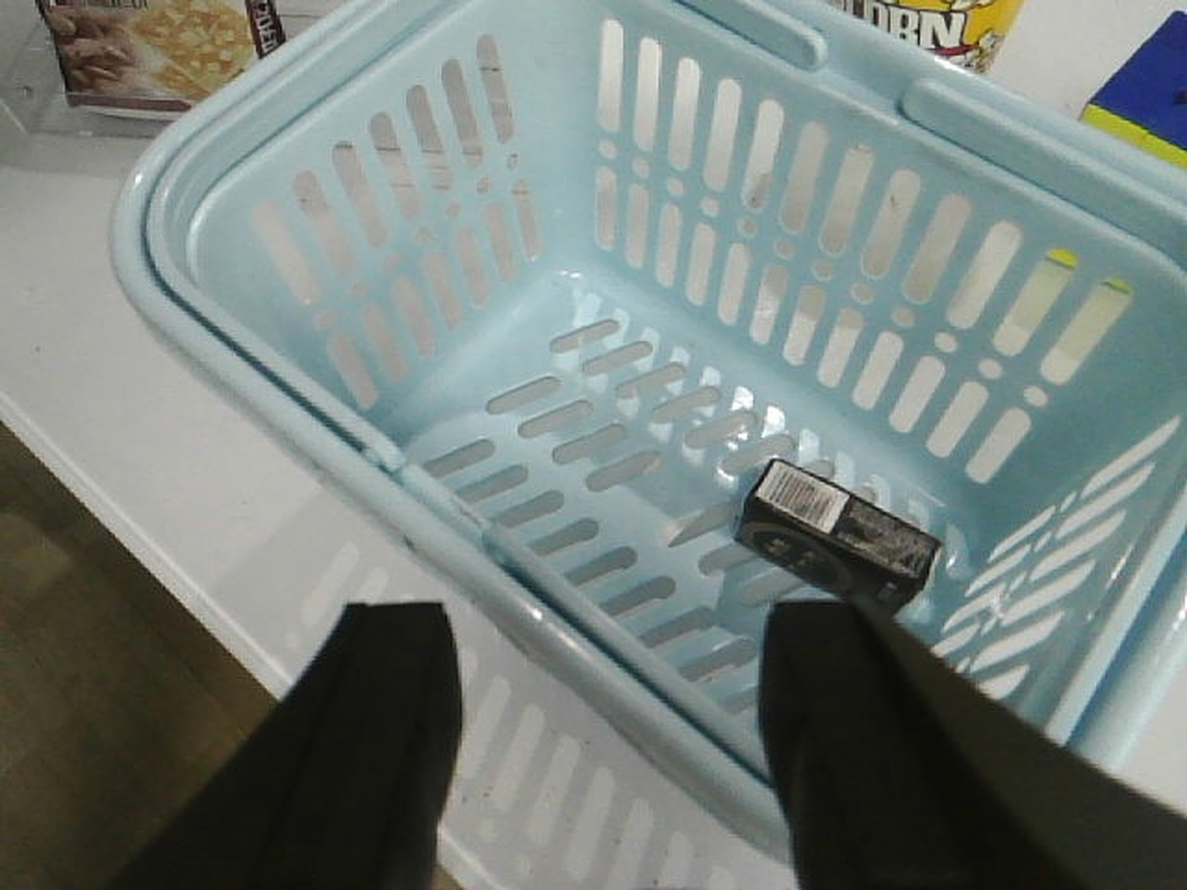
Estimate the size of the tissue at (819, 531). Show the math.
Real size ≈ 7.3 cm
Edges: (749, 493), (923, 587)
Size in the image = √((923 − 749)² + (587 − 493)²) = 198 px
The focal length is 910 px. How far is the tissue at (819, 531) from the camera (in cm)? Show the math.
Distance from the camera = focal length × real size ÷ size in the image = 910 × 7.3 ÷ 198 = 33.6 cm
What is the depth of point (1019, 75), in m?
0.561
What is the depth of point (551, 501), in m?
0.423
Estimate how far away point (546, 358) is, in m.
0.462
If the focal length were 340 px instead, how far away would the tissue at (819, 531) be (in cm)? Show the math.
Distance from the camera = focal length × real size ÷ size in the image = 340 × 7.3 ÷ 198 = 12.5 cm
